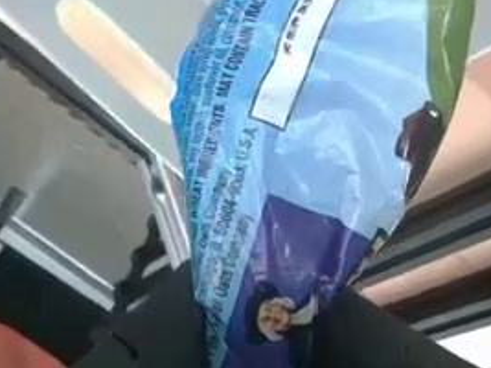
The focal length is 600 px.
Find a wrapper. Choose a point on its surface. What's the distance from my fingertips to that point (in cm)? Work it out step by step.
Where the fingertips would meet: at (244, 283), depth ≈ 10.9 cm
Wrapper: at (326, 56), depth ≈ 8.2 cm
Forward = object depth − fingertip depth = 8.2 − 10.9 = -2.7 cm
Right of the fingertips ≈ 0.9 cm
Down from the fingertips ≈ -3.6 cm
Distance = √(forward² + right² + down²) = √((-2.7)² + 0.9² + (-3.6)²) = 4.6 cm
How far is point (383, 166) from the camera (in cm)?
8.2
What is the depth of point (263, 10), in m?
0.08
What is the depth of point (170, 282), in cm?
9.4
